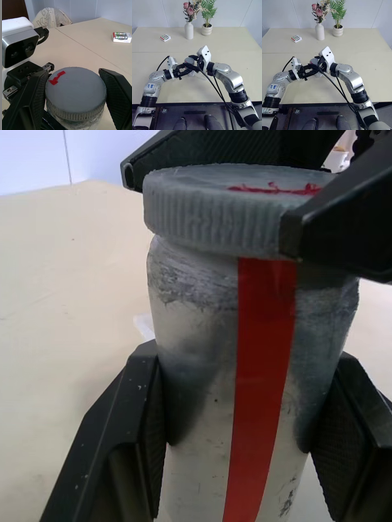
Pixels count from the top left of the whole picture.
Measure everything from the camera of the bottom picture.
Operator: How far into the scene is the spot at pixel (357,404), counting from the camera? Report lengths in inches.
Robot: About 2.4 in
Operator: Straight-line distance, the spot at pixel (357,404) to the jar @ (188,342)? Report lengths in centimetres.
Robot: About 3.5 cm
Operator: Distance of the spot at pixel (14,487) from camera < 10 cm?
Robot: No
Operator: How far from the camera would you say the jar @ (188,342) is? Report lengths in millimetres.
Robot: About 62 mm
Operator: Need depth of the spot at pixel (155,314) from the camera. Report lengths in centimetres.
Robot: About 6.8 cm
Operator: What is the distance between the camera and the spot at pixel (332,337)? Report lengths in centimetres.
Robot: About 6.0 cm
